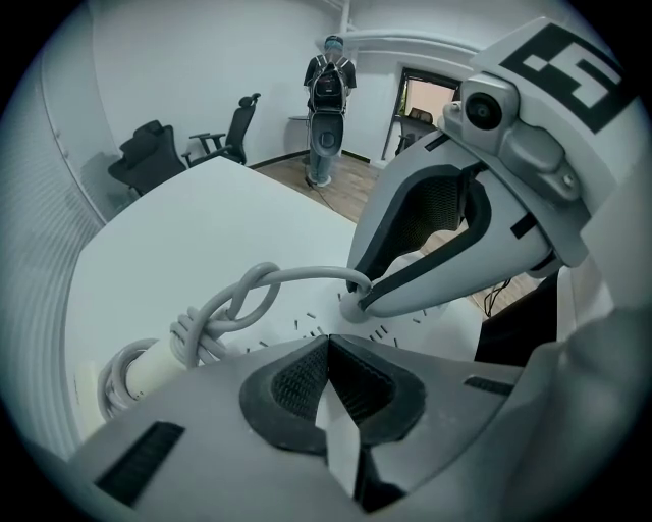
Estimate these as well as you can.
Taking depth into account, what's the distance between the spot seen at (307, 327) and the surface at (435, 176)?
Roughly 17 centimeters
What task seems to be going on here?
Robot grippers seem to be handling a light-coloured cable, perhaps to untangle or uncoil it.
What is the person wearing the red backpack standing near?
The backpack is black, not red; they're near the back wall.
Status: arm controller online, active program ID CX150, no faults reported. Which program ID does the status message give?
The status message gives the active program ID as CX150.
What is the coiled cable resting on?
The coiled cable is resting on the white table.
